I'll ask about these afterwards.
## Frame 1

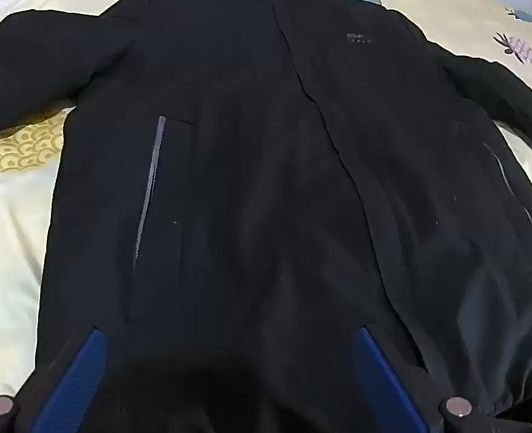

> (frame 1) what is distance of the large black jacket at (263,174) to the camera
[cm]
29 centimetres
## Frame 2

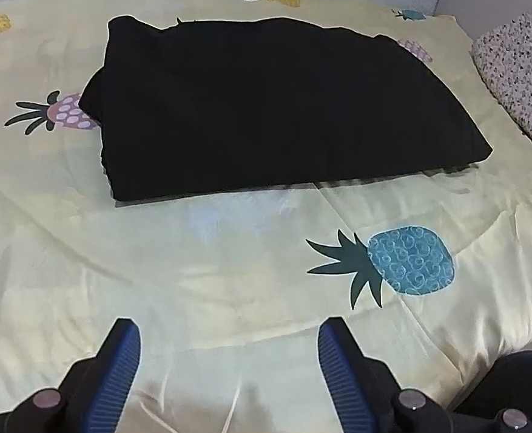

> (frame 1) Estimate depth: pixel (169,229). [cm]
26 centimetres
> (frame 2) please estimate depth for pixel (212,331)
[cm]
27 centimetres
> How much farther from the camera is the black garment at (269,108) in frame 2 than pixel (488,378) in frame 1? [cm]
18 centimetres
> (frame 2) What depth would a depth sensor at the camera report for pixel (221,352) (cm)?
26 centimetres
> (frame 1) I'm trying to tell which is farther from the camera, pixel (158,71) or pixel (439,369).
pixel (158,71)
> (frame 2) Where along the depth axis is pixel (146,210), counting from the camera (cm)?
34 centimetres
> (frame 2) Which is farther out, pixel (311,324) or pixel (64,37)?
pixel (64,37)
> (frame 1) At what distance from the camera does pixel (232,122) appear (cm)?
32 centimetres
